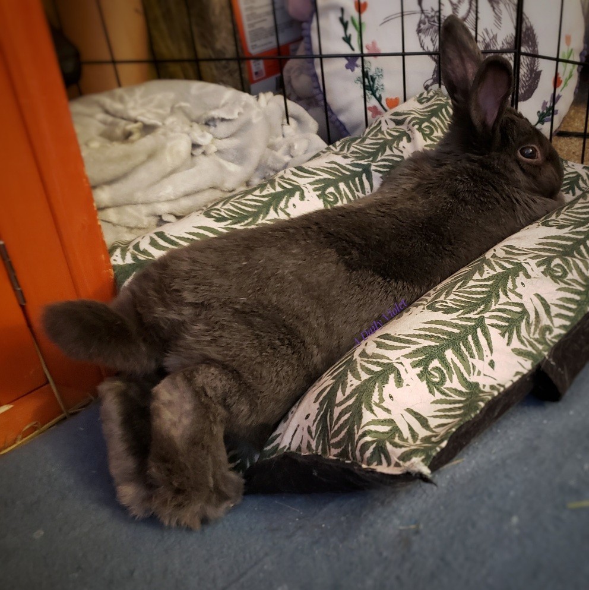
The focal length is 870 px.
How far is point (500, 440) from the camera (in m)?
0.673
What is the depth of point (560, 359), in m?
0.698
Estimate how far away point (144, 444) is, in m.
0.741
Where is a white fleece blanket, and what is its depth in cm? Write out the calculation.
Location: (182, 148)
Edges: (86, 166), (316, 125)
Apparent size = sqrt((316 - 86)^2 + (166 - 125)^2) = 234 px
Real size: about 26.2 cm
Depth = focal length * real size / apparent size = 870 * 26.2 / 234 = 97.4 cm
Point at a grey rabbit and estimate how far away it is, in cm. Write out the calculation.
Location: (296, 297)
Edges: (107, 444), (524, 119)
Apparent size = sqrt((524 - 107)^2 + (444 - 119)^2) = 529 px
Real size: about 46.0 cm
Depth = focal length * real size / apparent size = 870 * 46.0 / 529 = 75.7 cm
